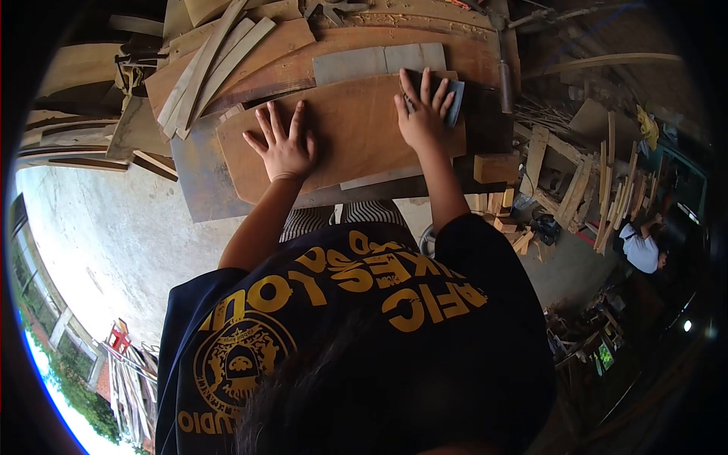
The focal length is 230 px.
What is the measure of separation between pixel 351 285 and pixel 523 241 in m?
1.975

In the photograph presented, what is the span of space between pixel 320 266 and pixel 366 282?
0.054m

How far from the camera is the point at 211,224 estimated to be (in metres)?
1.321

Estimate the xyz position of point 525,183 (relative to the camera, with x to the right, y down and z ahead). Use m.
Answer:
(1.110, -0.315, 1.329)

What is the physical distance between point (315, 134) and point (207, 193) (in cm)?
33.4

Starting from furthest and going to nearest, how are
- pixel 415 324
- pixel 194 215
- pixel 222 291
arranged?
pixel 194 215, pixel 222 291, pixel 415 324

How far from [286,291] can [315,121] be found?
0.329 meters

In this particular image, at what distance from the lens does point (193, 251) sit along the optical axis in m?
1.392

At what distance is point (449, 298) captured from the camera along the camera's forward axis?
21.0 cm

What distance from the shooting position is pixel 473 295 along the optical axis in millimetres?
228

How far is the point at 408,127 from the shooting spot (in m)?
0.389

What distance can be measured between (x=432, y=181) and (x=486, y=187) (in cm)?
25.6

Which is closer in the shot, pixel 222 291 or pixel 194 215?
pixel 222 291

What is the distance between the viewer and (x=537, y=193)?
123.7cm

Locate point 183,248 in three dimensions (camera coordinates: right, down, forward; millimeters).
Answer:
(-1397, 157, 1372)

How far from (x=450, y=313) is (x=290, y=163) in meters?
0.345

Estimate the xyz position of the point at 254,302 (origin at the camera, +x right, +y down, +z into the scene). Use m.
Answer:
(-0.086, 0.057, 0.159)

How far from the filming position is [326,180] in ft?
1.520

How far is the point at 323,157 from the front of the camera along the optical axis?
1.418 ft

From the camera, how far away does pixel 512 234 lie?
58.33 inches

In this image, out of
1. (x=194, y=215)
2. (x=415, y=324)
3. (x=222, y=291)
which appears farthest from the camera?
(x=194, y=215)
